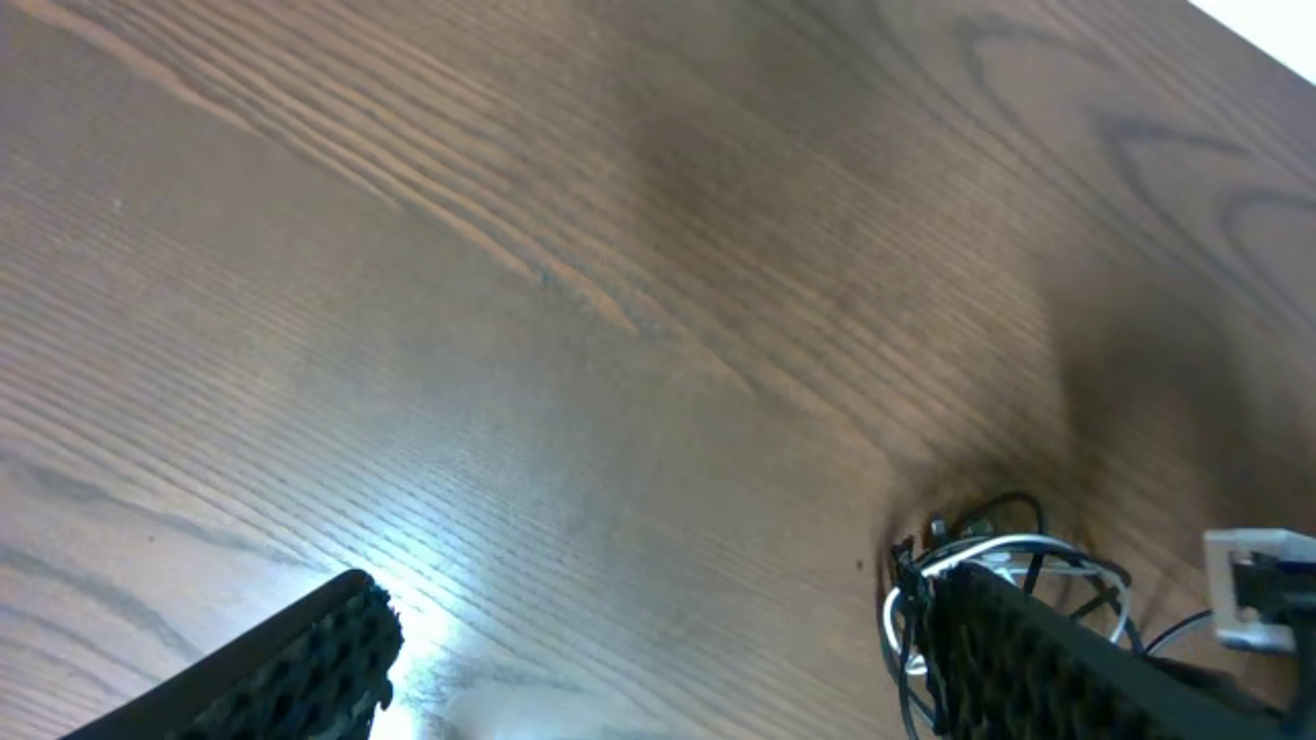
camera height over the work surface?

Roughly 360 mm.

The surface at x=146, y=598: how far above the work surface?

Roughly 0 mm.

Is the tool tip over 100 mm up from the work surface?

Yes.

